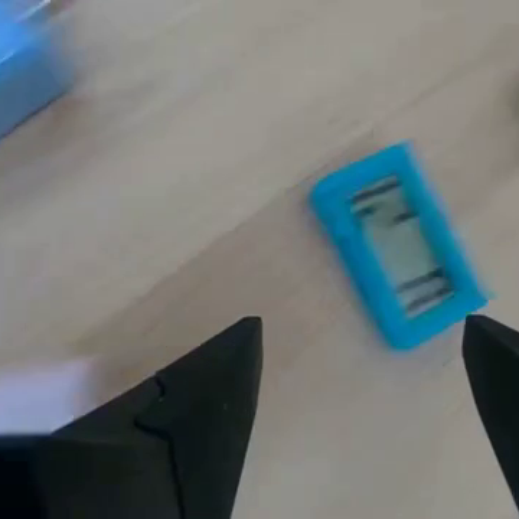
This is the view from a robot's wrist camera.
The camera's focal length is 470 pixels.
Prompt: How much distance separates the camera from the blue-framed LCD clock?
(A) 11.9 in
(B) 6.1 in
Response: (B)

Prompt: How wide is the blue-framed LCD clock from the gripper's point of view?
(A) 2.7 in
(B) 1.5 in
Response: (B)

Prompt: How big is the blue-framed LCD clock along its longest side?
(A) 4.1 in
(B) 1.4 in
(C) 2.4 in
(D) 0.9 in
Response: (C)

